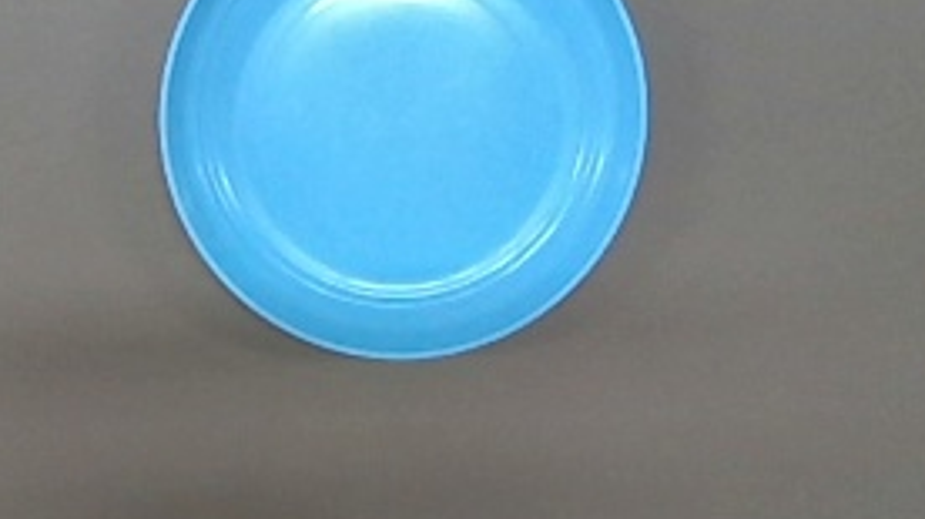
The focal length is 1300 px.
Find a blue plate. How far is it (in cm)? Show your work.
Pixel: (403, 78)
Edge pixels: (162, 115), (645, 115)
Size in the image = 645 - 162 = 483 px
Physical size ≈ 19.5 cm
Distance from the camera = focal length * physical size / size in the image = 1300 * 19.5 / 483 = 52.5 cm
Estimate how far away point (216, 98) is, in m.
0.531
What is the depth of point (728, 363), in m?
0.569
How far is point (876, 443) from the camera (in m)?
0.577
